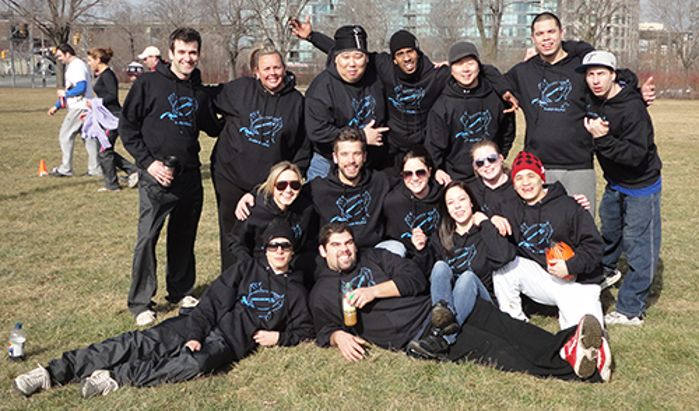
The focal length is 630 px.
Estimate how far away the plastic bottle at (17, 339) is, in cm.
482.4
